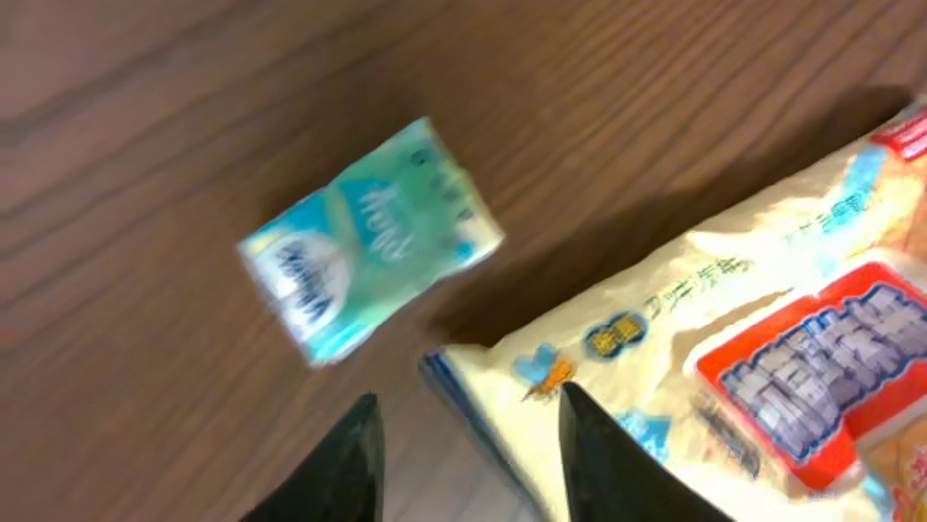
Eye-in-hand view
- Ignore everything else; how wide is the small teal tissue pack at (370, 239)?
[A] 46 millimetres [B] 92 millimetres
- [A]
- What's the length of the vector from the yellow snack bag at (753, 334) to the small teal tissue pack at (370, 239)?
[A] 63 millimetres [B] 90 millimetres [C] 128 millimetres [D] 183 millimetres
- [C]
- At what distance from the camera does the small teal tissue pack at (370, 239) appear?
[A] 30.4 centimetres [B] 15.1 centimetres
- [B]
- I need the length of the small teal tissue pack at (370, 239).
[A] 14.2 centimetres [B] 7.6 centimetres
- [B]
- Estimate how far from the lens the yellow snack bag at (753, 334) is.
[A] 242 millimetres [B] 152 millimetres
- [B]
